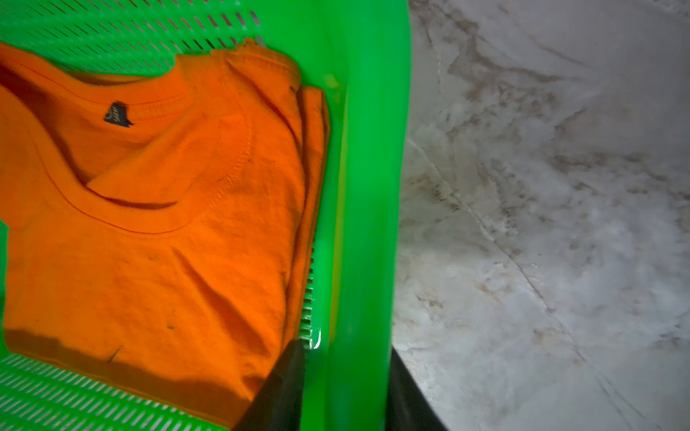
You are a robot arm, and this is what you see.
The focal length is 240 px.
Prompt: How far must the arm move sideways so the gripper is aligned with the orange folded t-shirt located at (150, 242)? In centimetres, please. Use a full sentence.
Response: Compared with the fingertips, the orange folded t-shirt located at (150, 242) sits off to the side by 12.4 cm left.

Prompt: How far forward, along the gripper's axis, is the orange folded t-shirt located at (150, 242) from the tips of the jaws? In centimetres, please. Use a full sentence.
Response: The remaining forward travel before the fingers are even with the orange folded t-shirt located at (150, 242) is 6.8 cm.

